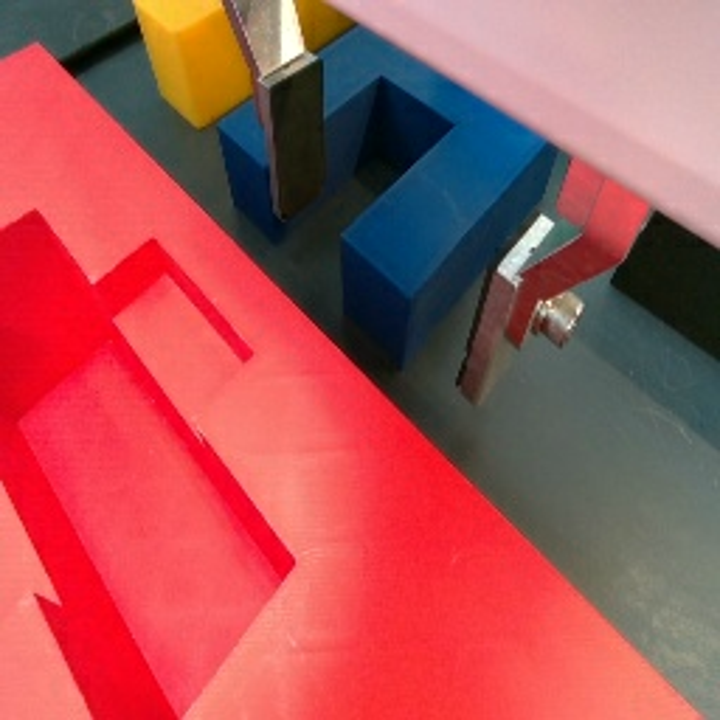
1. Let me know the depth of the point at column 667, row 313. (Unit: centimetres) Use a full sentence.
The camera depth at the point at column 667, row 313 is 16 centimeters.
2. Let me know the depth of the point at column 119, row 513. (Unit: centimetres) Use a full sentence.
The camera depth at the point at column 119, row 513 is 13 centimeters.
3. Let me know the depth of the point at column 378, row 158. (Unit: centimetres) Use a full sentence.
The camera depth at the point at column 378, row 158 is 21 centimeters.
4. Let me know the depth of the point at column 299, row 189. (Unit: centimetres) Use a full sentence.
The camera depth at the point at column 299, row 189 is 18 centimeters.
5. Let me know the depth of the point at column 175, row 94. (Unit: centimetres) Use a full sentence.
The camera depth at the point at column 175, row 94 is 22 centimeters.
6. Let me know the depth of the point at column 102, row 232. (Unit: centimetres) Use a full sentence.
The camera depth at the point at column 102, row 232 is 11 centimeters.
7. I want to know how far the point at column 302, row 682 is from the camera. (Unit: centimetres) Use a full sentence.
The distance from the camera to the point at column 302, row 682 is 7 centimeters.
